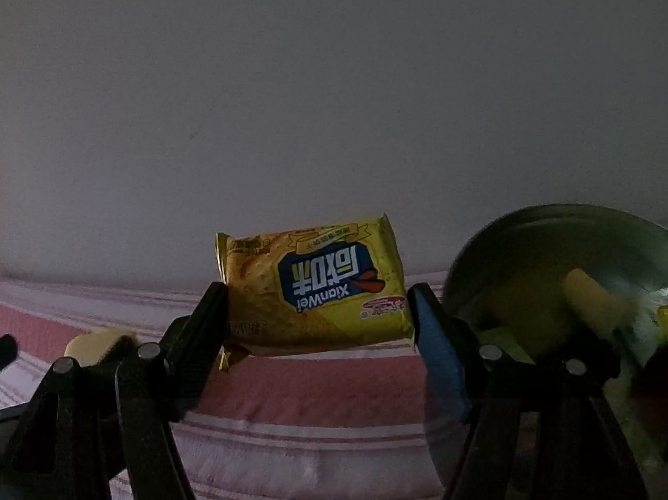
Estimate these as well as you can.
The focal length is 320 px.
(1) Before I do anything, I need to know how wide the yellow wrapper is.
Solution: 4.1 centimeters
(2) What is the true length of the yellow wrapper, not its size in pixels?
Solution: 5.9 centimeters
